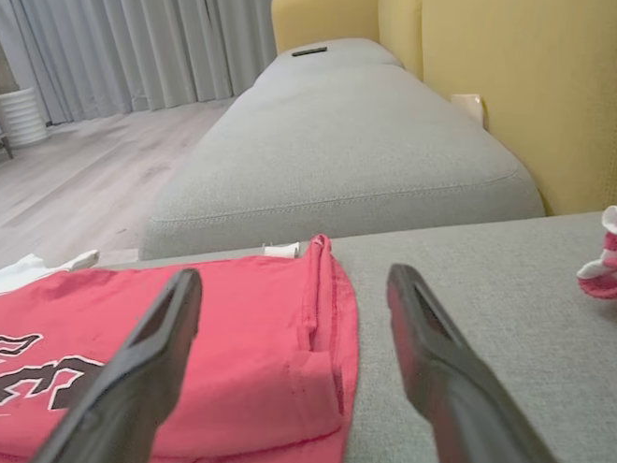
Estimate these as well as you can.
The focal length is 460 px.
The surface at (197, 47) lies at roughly 355 cm from the camera.
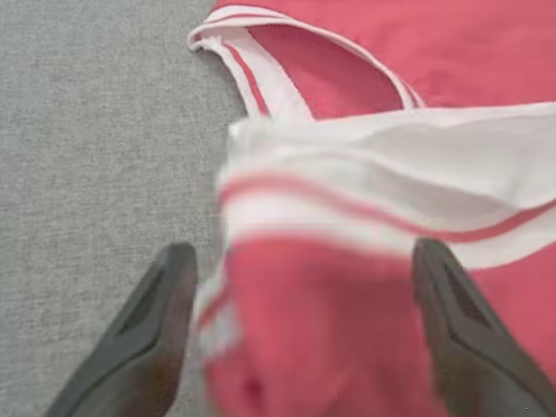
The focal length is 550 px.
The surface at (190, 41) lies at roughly 21 cm from the camera.
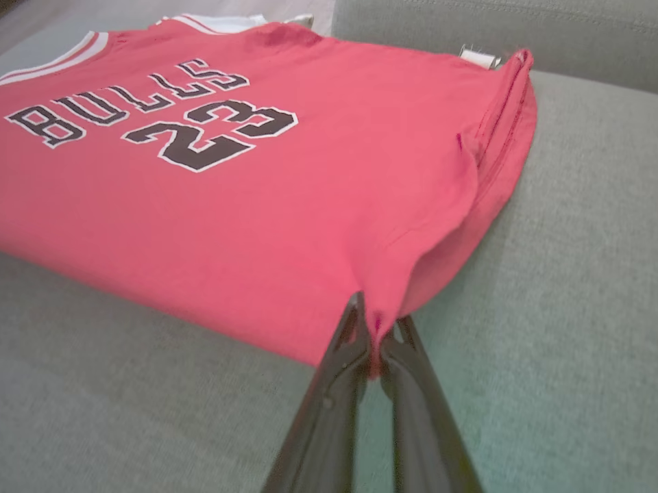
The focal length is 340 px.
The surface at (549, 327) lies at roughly 15 cm from the camera.
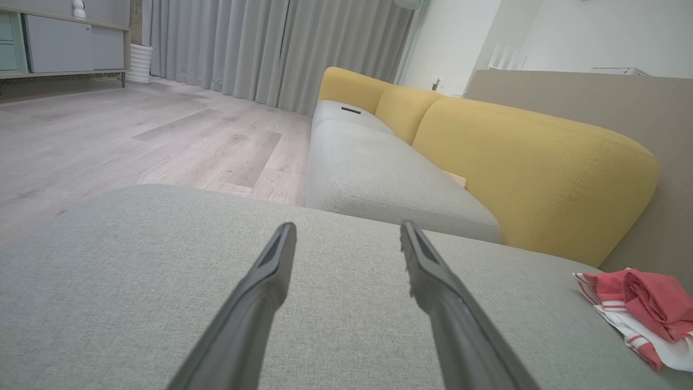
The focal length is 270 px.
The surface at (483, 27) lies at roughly 172 cm from the camera.
